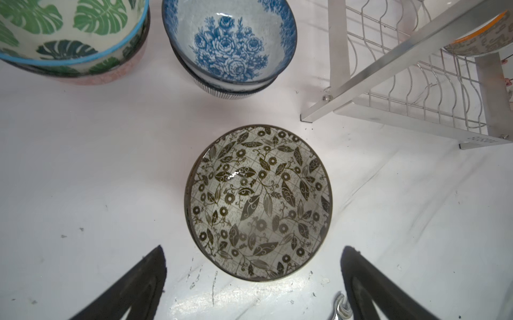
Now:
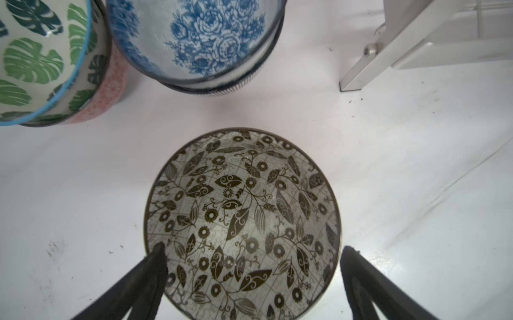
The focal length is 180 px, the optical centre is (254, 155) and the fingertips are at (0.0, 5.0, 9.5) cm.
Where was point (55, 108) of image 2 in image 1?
[83, 64]
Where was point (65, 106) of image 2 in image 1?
[90, 65]
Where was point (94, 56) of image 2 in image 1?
[136, 35]
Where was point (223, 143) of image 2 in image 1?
[250, 136]
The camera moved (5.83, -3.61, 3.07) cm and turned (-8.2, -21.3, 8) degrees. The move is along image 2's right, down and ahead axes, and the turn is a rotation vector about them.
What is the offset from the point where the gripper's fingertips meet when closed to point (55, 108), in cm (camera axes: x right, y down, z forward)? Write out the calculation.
Match in image 1: (83, 64)
Lens distortion: small
With the camera's turn undone = (83, 64) rotated by (8.2, 21.3, -8) degrees = (164, 73)
Parallax in x = 164 - 55 = 109 px
Pixels from centre = 164 - 254 = -90 px
Depth = (focal length * move right - pixels from centre * move ahead) / parallax = (180 * 5.83 - (-90) * 3.07) / 109 = (1049.4 - (-276.3)) / 109 = 1325.7 / 109 = 12.2 cm
Right of the camera: about -13.5 cm
Down from the camera: about -3.0 cm
Offset = (right, down, depth) - fingertips = (-13.5, -3.0, 12.2) - (0.0, 5.0, 9.5) = (-13.5, -8.0, 2.7) cm
Between the fingers? no
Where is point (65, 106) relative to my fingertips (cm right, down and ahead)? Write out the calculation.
Match in image 1: (90, 65)
Lens distortion: small
With the camera's turn undone = (90, 65) rotated by (8.2, 21.3, -8) degrees = (169, 72)
Parallax in x = 169 - 65 = 104 px
Pixels from centre = 169 - 254 = -85 px
Depth = (focal length * move right - pixels from centre * move ahead) / parallax = (180 * 5.83 - (-85) * 3.07) / 104 = (1049.4 - (-260.95)) / 104 = 1310.35 / 104 = 12.6 cm
Right of the camera: about -13.2 cm
Down from the camera: about -3.2 cm
Offset = (right, down, depth) - fingertips = (-13.2, -3.2, 12.6) - (0.0, 5.0, 9.5) = (-13.2, -8.2, 3.1) cm
Between the fingers? no
